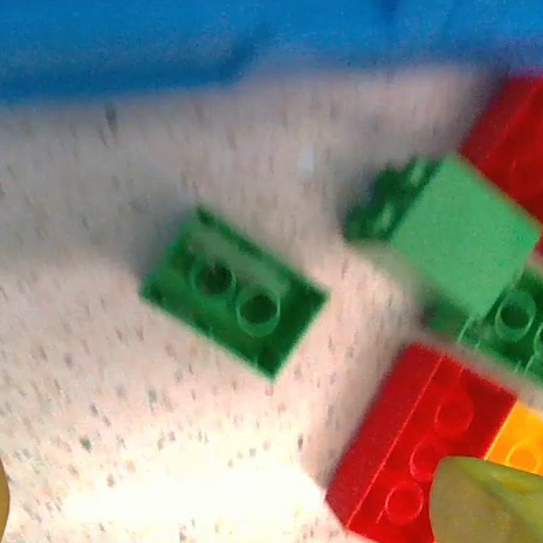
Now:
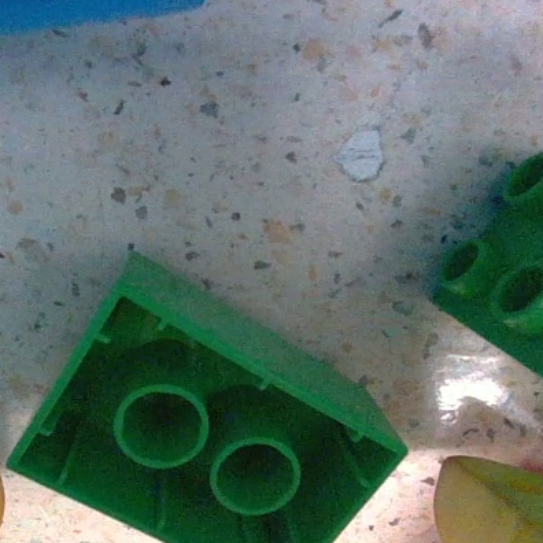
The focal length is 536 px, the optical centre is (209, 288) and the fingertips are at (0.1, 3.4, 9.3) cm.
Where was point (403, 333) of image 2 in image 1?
[330, 260]
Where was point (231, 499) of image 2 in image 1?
[246, 327]
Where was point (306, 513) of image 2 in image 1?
[283, 339]
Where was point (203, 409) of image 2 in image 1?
[234, 273]
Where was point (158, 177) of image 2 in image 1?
[205, 174]
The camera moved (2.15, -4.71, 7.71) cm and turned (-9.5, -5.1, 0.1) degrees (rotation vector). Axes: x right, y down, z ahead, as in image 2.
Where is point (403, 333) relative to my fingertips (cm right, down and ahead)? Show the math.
Same point in image 1: (330, 260)
Lens distortion: small
Corrected for the turn = (330, 260) rotated by (9.5, 5.1, -0.1) degrees = (385, 167)
Parallax in y = 167 − 333 = -166 px
Pixels from centre = 167 − 288 = -121 px
Depth = (focal length × move down − pixels from centre × move ahead) ÷ parallax = (536 × (-4.71) − (-121) × 7.71) ÷ (-166) = (-2524.56 − (-932.91)) ÷ (-166) = -1591.65 ÷ (-166) = 9.6 cm
Right of the camera = (x − centre x) × depth ÷ focal length = (403 − 209) × 9.6 ÷ 536 = 3.5 cm
Down from the camera = (y − centre y) × depth ÷ focal length = (333 − 288) × 9.6 ÷ 536 = 0.8 cm
From the fingertips = (right, down, depth) − fingertips = (3.5, 0.8, 9.6) − (0.1, 3.4, 9.3) = (3.4, -2.6, 0.3) cm
Between the fingers? no
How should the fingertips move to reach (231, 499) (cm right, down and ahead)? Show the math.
Same point in image 1: (246, 327)
Lens distortion: small
Corrected for the turn = (246, 327) rotated by (9.5, 5.1, -0.1) degrees = (295, 238)
Parallax in y = 238 − 499 = -261 px
Pixels from centre = 238 − 288 = -50 px
Depth = (focal length × move down − pixels from centre × move ahead) ÷ parallax = (536 × (-4.71) − (-50) × 7.71) ÷ (-261) = (-2524.56 − (-385.5)) ÷ (-261) = -2139.06 ÷ (-261) = 8.2 cm
Right of the camera = (x − centre x) × depth ÷ focal length = (231 − 209) × 8.2 ÷ 536 = 0.3 cm
Down from the camera = (y − centre y) × depth ÷ focal length = (499 − 288) × 8.2 ÷ 536 = 3.2 cm
From the fingertips = (right, down, depth) − fingertips = (0.3, 3.2, 8.2) − (0.1, 3.4, 9.3) = (0.2, -0.2, -1.1) cm
Between the fingers? yes
